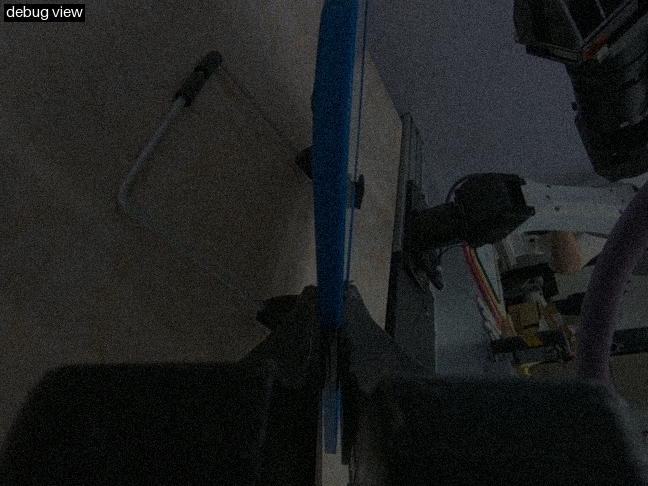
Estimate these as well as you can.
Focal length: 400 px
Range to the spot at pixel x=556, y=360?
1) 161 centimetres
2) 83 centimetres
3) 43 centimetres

2) 83 centimetres

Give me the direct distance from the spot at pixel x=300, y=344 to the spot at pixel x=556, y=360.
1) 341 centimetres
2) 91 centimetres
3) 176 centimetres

2) 91 centimetres

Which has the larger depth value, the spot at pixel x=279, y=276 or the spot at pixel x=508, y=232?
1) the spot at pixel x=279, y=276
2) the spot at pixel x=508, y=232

2) the spot at pixel x=508, y=232

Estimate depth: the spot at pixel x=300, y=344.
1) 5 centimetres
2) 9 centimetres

2) 9 centimetres

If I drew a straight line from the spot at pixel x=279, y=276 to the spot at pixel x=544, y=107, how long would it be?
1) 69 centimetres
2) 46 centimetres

1) 69 centimetres

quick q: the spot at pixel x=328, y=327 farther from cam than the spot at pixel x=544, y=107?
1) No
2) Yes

1) No

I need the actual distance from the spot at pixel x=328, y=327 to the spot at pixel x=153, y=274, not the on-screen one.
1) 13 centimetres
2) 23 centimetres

1) 13 centimetres

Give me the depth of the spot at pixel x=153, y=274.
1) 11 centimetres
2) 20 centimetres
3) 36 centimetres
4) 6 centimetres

2) 20 centimetres

